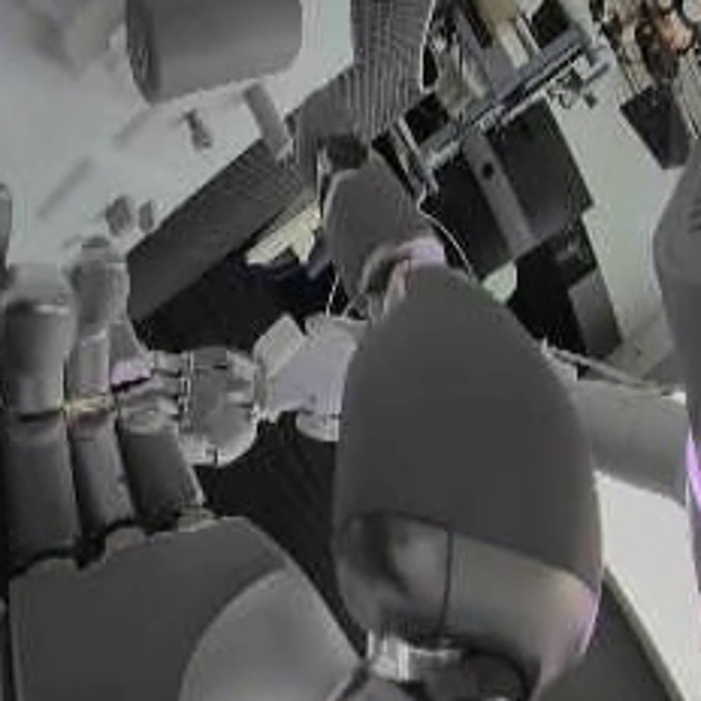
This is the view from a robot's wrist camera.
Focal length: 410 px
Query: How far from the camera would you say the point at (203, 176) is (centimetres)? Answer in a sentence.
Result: The point at (203, 176) appears at a camera distance of 31.7 centimeters.
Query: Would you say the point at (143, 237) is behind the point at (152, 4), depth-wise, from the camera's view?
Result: Yes.
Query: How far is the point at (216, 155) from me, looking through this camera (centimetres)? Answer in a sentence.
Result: Measured from the camera, the point at (216, 155) is 29.7 centimeters away.
